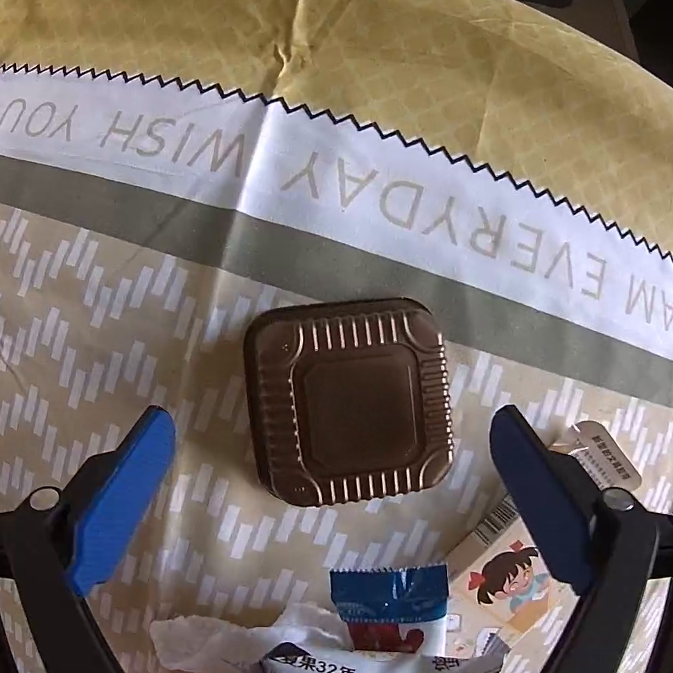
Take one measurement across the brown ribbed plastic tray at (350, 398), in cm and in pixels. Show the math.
True size ≈ 6.2 cm
Edges: (338, 302), (360, 501)
Size in pixels = √((360 - 338)² + (501 - 302)²) = 200 px
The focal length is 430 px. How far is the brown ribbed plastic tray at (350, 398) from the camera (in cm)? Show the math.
Distance = focal length × true size / size in pixels = 430 × 6.2 / 200 = 13.3 cm
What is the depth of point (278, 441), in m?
0.120
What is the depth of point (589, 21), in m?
1.029
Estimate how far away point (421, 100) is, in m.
0.163
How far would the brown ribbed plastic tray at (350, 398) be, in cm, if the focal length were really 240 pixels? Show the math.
Distance = focal length × true size / size in pixels = 240 × 6.2 / 200 = 7.4 cm
